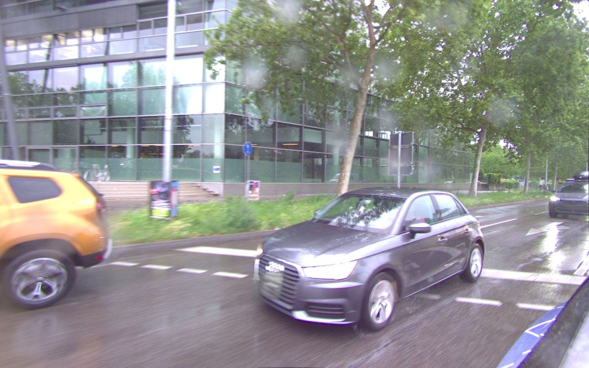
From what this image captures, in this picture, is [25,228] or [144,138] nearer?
[25,228]

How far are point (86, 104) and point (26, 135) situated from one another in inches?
245

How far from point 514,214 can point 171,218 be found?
1496 centimetres

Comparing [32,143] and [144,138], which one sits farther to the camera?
[144,138]

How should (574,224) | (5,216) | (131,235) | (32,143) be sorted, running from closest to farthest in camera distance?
(5,216), (131,235), (574,224), (32,143)

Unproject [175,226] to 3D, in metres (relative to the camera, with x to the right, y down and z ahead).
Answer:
(-2.66, 1.03, 7.04)

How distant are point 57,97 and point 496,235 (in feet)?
106

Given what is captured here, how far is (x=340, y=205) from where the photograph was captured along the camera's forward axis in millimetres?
4662

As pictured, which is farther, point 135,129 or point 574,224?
point 135,129

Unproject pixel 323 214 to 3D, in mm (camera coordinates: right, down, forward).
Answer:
(492, 488, 4560)

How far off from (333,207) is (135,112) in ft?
68.7

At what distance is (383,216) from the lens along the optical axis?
199 inches

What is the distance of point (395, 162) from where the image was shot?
1713cm

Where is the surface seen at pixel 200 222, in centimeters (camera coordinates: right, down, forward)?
(-241, 110, 820)

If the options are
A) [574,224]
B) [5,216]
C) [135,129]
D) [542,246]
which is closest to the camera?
[5,216]

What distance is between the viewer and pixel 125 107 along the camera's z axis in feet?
132

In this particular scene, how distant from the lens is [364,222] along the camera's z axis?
5.30m

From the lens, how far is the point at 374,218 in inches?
202

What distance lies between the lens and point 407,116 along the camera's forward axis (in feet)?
74.0

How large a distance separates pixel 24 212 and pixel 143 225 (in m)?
3.93

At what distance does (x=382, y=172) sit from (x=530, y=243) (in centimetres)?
2366

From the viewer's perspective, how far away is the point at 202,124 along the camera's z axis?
795 inches

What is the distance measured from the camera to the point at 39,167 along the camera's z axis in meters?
3.78
